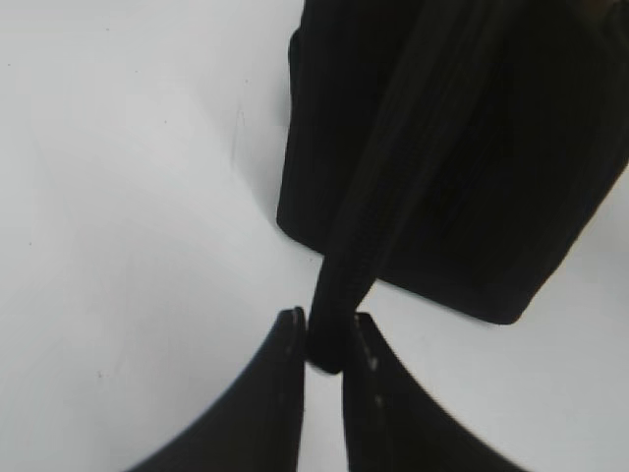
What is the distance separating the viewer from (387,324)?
262 millimetres

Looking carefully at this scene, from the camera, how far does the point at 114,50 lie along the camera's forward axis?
0.331 metres

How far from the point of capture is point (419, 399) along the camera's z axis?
0.263 ft

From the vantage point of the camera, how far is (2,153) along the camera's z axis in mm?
306

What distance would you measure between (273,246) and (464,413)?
0.439 ft

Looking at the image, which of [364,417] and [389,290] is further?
[389,290]

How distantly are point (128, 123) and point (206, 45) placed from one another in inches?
2.99

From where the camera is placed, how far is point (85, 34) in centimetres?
33.7

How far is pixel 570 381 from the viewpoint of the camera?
24.9cm

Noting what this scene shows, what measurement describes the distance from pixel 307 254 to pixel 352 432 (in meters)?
0.179

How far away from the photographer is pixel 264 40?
33.4 cm

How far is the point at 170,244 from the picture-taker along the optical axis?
28.2 cm

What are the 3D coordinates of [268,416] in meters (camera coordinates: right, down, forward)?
(-0.007, 0.030, 0.075)

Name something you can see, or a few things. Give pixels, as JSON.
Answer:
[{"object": "black strap", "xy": [373, 226]}]

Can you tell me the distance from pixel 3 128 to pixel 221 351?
0.206 meters

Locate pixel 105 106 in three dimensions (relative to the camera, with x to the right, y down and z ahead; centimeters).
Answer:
(-13.8, -7.5, 31.6)

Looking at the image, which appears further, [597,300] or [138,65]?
[138,65]

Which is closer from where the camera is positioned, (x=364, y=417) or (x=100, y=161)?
(x=364, y=417)
